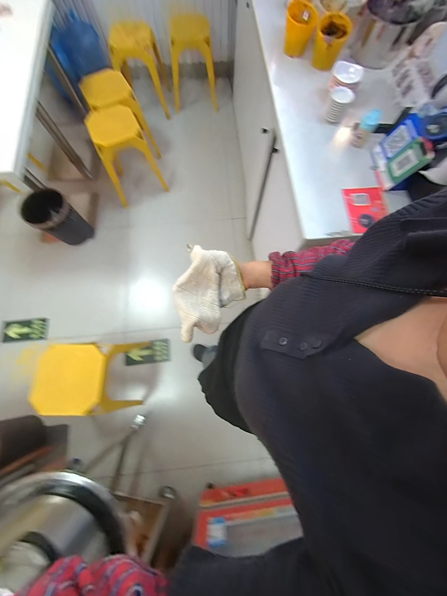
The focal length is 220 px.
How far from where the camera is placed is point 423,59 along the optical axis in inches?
28.02

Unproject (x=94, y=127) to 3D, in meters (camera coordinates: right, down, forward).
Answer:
(-0.744, -0.980, 1.244)

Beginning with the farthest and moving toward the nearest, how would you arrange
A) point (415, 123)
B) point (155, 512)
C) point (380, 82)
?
point (155, 512) > point (380, 82) > point (415, 123)

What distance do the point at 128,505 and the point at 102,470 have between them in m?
0.28

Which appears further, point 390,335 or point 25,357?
point 25,357

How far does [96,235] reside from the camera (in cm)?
170.5

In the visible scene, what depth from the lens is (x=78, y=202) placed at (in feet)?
6.58

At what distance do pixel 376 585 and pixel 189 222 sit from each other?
1.80m

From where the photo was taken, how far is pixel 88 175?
1.91 metres

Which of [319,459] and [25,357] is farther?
[25,357]

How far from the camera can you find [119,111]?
1241 mm

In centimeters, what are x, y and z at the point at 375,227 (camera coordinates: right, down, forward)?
(16.9, -7.8, 23.9)

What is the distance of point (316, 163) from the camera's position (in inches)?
31.14

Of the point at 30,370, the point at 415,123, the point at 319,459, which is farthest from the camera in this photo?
the point at 30,370

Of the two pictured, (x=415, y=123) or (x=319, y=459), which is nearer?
(x=319, y=459)

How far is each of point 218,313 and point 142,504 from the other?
1.21 m

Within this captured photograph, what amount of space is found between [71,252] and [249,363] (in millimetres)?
1869

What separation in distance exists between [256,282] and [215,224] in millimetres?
1353

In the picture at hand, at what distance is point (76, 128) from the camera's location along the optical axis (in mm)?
1843

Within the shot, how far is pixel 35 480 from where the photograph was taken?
2.341 ft

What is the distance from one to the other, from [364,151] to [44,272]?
195.0 centimetres

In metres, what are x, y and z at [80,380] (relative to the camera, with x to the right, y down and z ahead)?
(-0.617, 0.358, 0.933)

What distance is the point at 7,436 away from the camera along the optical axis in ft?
3.74
